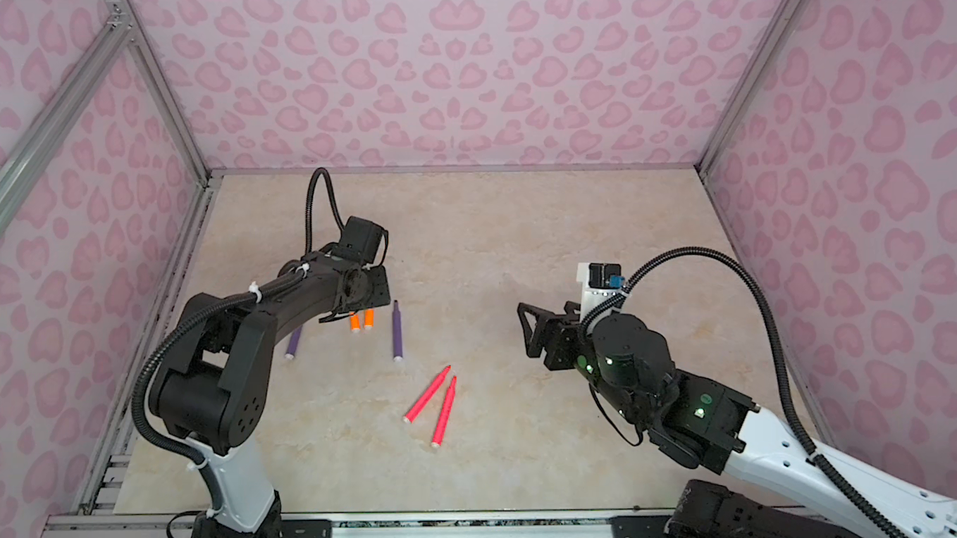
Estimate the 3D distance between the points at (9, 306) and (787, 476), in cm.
94.6
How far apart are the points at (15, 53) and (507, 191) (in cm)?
89.8
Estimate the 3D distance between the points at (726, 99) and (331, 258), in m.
0.920
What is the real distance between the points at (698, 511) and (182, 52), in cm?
112.8
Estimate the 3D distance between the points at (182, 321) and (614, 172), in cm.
101.0
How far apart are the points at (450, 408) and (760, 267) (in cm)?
71.8
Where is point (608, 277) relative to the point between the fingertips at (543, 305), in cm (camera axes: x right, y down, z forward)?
5.3, -5.3, -11.7
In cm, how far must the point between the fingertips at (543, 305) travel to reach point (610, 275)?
14.0
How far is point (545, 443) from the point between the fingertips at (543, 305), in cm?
25.4
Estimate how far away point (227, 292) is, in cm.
103.1
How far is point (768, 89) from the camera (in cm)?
105.1
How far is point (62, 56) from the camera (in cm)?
81.9
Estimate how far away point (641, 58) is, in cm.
105.2
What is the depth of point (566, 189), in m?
1.203
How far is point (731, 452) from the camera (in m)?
0.507
